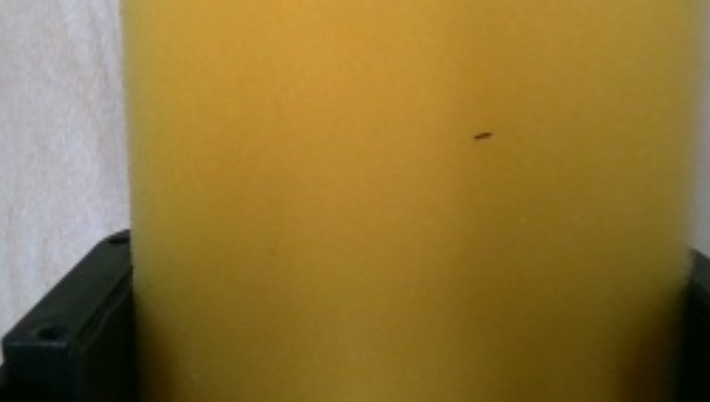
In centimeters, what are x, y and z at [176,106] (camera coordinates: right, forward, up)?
(-2.0, 6.8, 1.1)

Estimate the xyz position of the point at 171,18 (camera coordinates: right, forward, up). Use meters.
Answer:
(-0.020, 0.067, 0.020)

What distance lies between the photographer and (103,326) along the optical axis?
2.67 inches

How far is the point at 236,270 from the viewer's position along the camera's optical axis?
0.070m

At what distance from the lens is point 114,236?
0.353 feet

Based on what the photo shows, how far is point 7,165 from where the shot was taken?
0.108m

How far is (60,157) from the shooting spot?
0.108 meters

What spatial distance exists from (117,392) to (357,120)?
43mm

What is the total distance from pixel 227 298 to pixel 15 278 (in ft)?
0.207

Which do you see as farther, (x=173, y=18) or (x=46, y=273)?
(x=46, y=273)

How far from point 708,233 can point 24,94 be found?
0.424ft

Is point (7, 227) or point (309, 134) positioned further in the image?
point (7, 227)

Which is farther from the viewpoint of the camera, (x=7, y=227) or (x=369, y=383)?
(x=7, y=227)

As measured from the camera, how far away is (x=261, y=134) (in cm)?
6.7

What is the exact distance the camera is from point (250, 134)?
2.65 inches

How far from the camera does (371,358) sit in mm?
72

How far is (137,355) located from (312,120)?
38 mm
